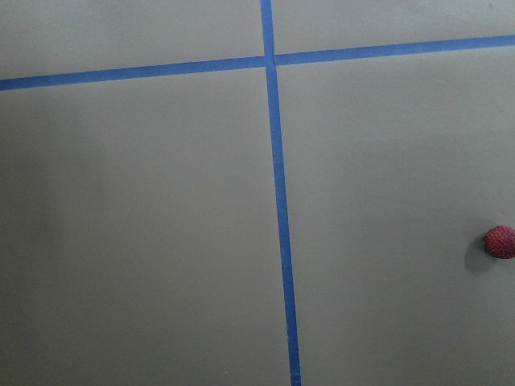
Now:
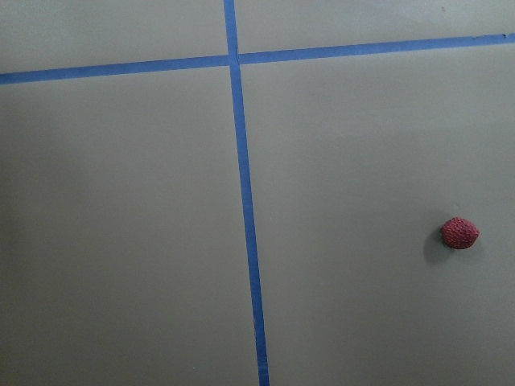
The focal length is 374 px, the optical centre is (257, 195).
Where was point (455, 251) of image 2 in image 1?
[498, 260]
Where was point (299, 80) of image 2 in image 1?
[337, 82]
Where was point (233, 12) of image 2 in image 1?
[270, 12]
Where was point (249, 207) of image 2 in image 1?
[284, 211]
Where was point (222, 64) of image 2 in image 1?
[258, 66]
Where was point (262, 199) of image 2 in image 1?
[297, 203]
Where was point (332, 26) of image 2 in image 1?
[373, 25]
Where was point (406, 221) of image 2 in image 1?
[447, 228]
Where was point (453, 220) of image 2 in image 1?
[498, 229]
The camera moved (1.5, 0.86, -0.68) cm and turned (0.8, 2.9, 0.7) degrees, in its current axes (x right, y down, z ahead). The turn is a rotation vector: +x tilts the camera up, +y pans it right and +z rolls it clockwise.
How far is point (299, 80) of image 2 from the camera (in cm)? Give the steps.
Same point in image 1: (337, 82)
Lens distortion: small
Without the rotation = (337, 82) rotated by (-0.8, -2.9, -0.7) degrees = (316, 88)
Shift in x = 316 - 299 = 17 px
Pixels from centre = 316 - 257 = 59 px
Depth = (focal length × move right - pixels from centre × move ahead) / shift = (374 × 1.5 - 59 × (-0.68)) / 17 = (561 - (-40.12)) / 17 = 601.12 / 17 = 35.4 cm
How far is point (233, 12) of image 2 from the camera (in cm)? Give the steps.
Same point in image 1: (270, 12)
Lens distortion: small
Without the rotation = (270, 12) rotated by (-0.8, -2.9, -0.7) degrees = (249, 18)
Shift in x = 249 - 233 = 16 px
Pixels from centre = 249 - 257 = -8 px
Depth = (focal length × move right - pixels from centre × move ahead) / shift = (374 × 1.5 - (-8) × (-0.68)) / 16 = (561 - 5.44) / 16 = 555.56 / 16 = 34.7 cm
